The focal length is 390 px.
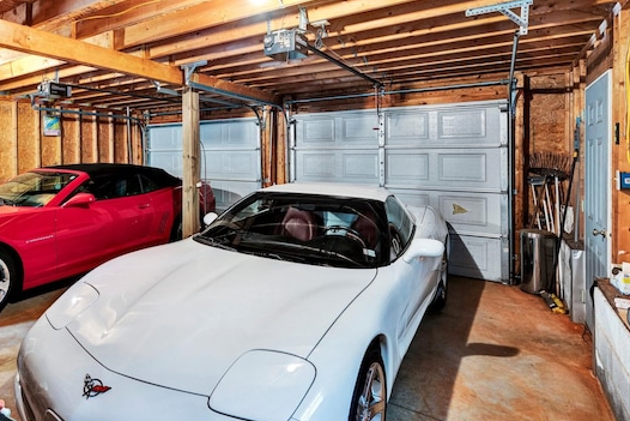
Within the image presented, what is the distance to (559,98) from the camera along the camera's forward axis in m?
5.29

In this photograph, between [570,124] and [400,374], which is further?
[570,124]

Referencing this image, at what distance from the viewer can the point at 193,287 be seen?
1.95 m

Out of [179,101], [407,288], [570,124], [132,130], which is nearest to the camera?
[407,288]

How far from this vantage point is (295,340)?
1.53 metres

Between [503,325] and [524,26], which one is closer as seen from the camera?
[524,26]

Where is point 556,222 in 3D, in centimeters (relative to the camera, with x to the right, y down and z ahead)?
(307, 16, 519)

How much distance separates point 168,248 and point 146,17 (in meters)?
2.02

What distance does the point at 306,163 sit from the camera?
677 centimetres

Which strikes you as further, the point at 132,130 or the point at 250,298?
the point at 132,130

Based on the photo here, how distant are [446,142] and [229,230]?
156 inches

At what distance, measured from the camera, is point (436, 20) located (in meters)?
3.65

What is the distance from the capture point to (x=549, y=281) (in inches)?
189

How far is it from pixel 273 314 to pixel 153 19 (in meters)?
3.40

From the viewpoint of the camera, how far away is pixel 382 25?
3.53 metres

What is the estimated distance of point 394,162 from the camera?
6054 millimetres

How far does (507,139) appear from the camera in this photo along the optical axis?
530 centimetres

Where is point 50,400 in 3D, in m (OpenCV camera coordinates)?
(-0.98, 0.70, 1.37)

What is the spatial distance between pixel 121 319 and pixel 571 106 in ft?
18.4

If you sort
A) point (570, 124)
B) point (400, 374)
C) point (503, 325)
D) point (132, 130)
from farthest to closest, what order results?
1. point (132, 130)
2. point (570, 124)
3. point (503, 325)
4. point (400, 374)

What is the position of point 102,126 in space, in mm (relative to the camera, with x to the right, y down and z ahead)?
(-4677, -1838, 8323)

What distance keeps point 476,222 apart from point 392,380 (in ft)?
13.3

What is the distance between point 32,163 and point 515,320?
834 cm
